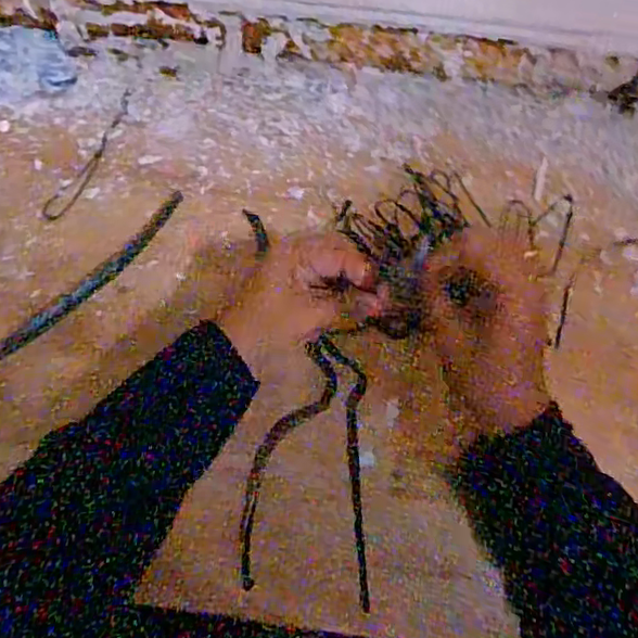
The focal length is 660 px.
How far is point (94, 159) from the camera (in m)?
0.537
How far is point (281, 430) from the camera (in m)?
0.438
